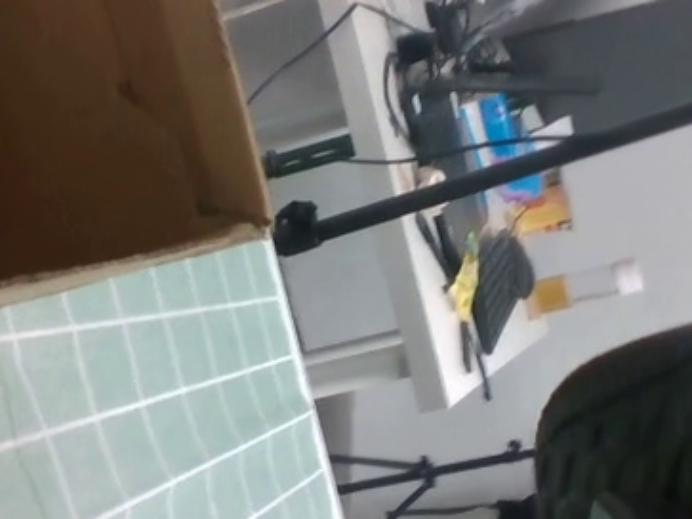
(1) Distance of the point at <241, 42> from the lens in metres?
Solution: Approx. 1.24 m
(2) Is the point at <433, 75> located more distant from the camera compared to the point at <159, 60>?
Solution: Yes
(3) From the camera's point of view, which is nearer: the point at <206, 342> or the point at <374, 20>?
Solution: The point at <206, 342>
(4) Which one is more distant from the lens: the point at <172, 119> or the point at <561, 88>?
Solution: The point at <561, 88>
